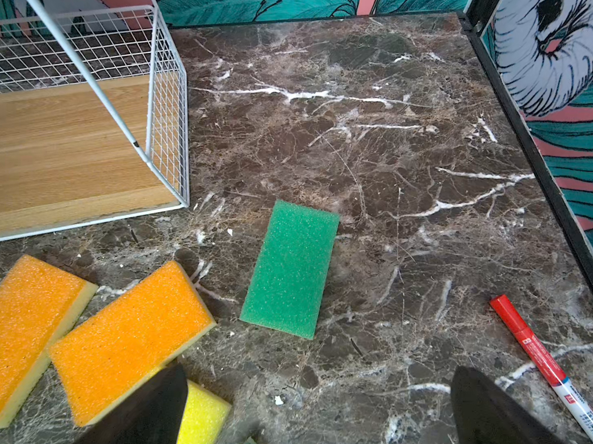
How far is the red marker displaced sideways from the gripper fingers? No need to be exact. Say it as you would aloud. One hundred ninety-eight millimetres right
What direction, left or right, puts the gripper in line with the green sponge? Left
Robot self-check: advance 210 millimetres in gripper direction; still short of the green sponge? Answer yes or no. No
